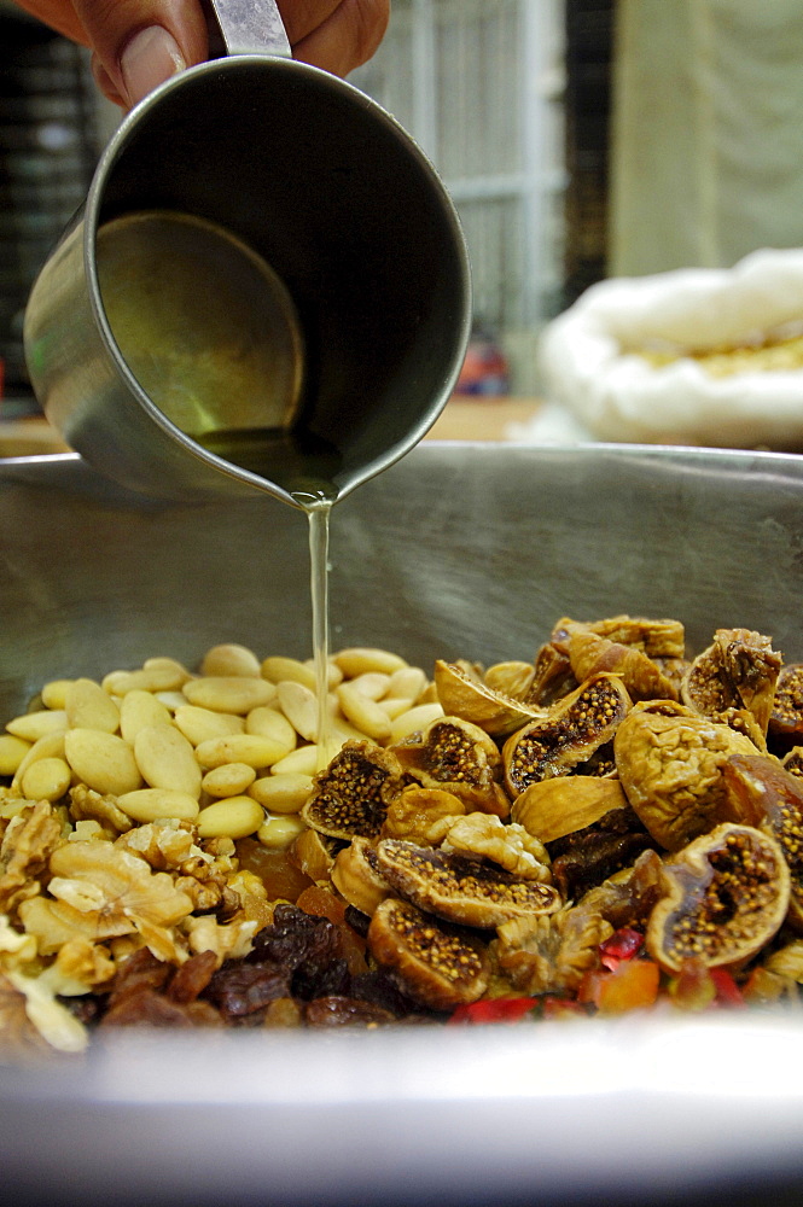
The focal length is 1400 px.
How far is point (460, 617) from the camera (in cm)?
46.4
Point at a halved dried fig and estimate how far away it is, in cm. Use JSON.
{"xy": [461, 885], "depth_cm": 31.7}
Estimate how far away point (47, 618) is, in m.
0.439
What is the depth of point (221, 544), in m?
0.458
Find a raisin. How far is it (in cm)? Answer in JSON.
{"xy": [344, 1013], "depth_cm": 29.1}
